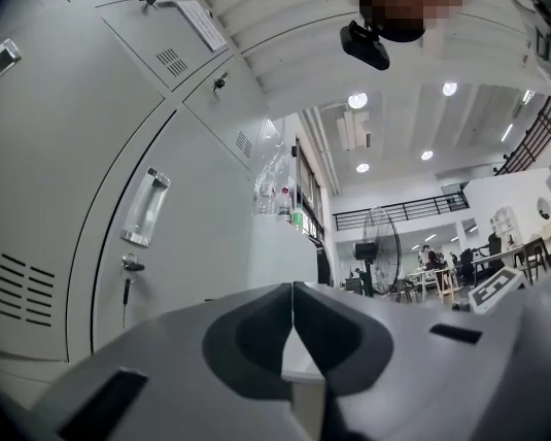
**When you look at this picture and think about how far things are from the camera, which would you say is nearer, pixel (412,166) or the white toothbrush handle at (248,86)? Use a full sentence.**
I don't see a white toothbrush handle.

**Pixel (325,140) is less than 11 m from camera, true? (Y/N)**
Y

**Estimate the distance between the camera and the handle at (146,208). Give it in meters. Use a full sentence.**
Relative to the camera, the handle at (146,208) sits at a depth of 0.181 m.

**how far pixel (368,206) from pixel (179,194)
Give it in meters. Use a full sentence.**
The estimated distance from pixel (179,194) to pixel (368,206) is 7.128 m.

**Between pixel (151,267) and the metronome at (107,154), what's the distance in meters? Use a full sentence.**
I can't find the metronome in this picture.

